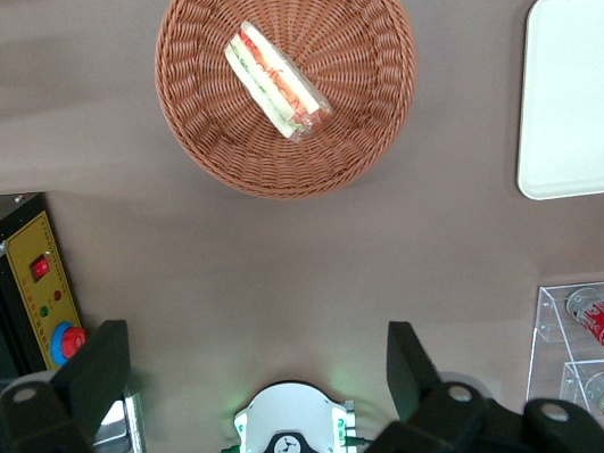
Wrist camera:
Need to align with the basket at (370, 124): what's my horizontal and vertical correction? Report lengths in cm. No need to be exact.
Correction is 11cm right and 6cm up.
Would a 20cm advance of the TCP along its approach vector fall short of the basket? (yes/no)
yes
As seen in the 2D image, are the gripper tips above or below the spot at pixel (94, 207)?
In the 2D image, the gripper tips are below the spot at pixel (94, 207).
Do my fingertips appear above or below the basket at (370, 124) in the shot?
The fingertips appear below the basket at (370, 124) in the shot.
